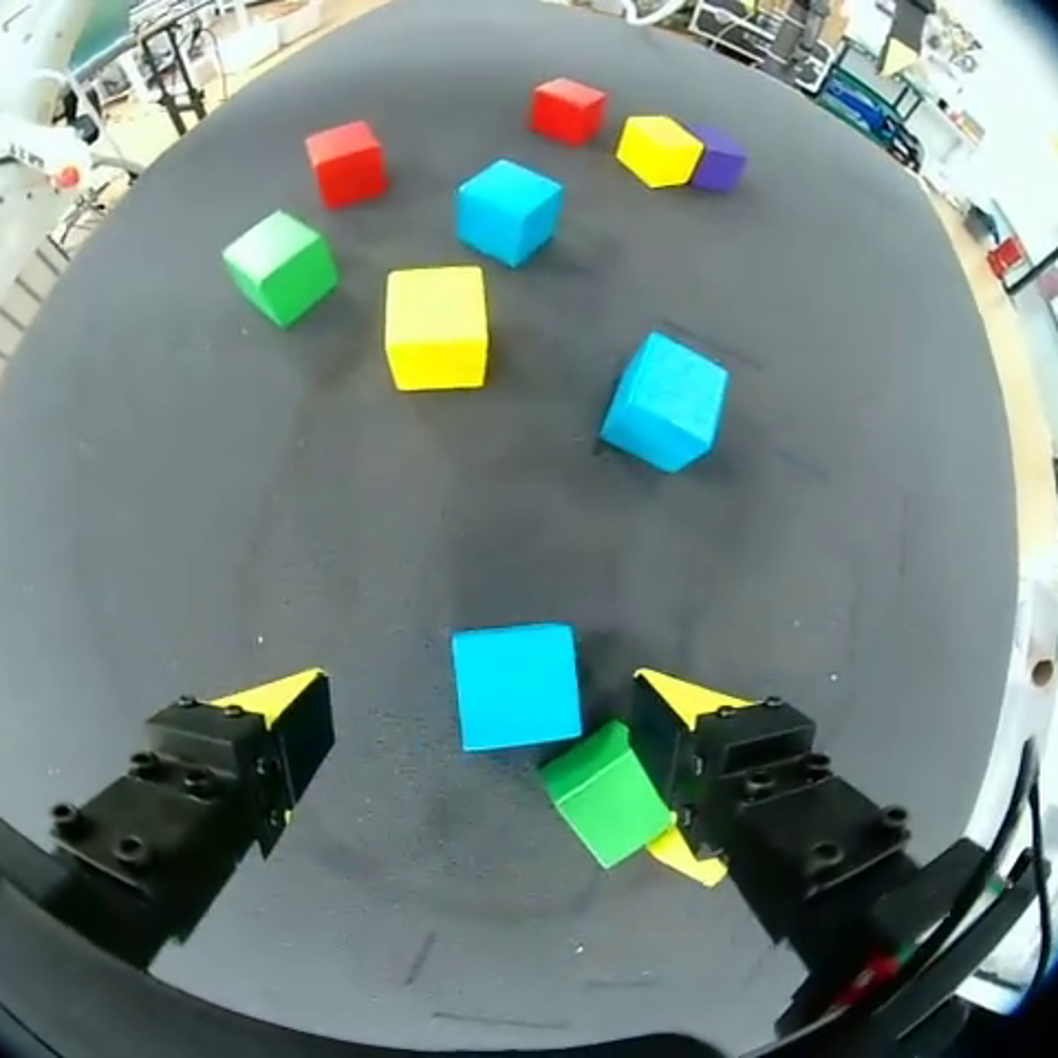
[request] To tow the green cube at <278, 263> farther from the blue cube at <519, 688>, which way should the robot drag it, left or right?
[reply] left
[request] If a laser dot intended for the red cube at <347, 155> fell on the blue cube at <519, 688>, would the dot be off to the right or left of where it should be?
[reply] right
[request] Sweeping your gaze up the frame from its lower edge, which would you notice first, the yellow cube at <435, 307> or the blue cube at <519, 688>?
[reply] the blue cube
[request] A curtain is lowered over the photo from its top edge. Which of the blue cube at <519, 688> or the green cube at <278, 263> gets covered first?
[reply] the green cube
